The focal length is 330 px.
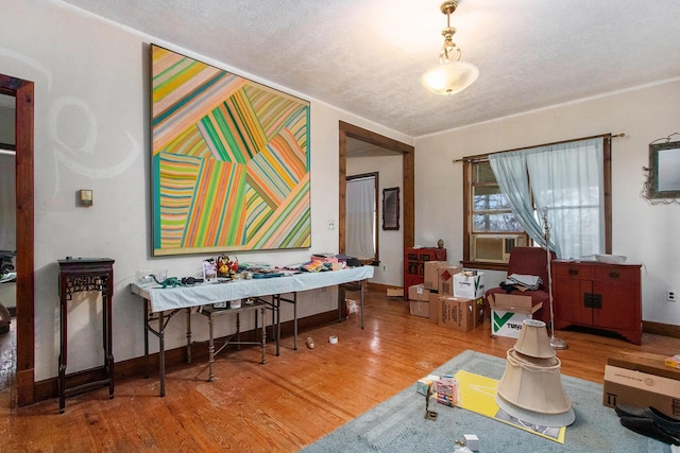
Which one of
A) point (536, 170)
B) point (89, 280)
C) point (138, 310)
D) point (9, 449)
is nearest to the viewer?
point (9, 449)

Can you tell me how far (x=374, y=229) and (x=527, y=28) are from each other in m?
4.32

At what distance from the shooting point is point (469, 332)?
384 cm

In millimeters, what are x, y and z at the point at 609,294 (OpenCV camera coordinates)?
(2970, 750, 3592)

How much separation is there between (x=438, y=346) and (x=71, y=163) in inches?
142

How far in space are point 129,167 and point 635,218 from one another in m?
5.43

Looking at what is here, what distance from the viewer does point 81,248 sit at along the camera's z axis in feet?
8.08

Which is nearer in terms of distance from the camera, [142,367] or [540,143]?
[142,367]

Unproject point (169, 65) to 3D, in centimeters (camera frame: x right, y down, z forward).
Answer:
(-150, -142, 287)

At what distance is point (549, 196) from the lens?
4406 mm

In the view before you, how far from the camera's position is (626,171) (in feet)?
13.0

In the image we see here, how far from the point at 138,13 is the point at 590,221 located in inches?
206

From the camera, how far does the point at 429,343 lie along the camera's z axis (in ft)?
11.4

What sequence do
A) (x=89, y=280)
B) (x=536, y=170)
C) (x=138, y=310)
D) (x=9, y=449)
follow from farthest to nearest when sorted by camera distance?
(x=536, y=170) > (x=138, y=310) > (x=89, y=280) > (x=9, y=449)

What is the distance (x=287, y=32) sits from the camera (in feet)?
8.98

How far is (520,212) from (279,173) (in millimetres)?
3404

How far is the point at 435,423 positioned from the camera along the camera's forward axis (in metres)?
2.01

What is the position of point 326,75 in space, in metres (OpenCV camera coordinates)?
(-0.14, -1.64, 3.54)

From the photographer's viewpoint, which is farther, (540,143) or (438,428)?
(540,143)

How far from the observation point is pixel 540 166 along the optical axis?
450cm

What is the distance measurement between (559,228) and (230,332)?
4.27 metres

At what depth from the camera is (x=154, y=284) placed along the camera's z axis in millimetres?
2547

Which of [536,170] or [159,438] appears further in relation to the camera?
[536,170]
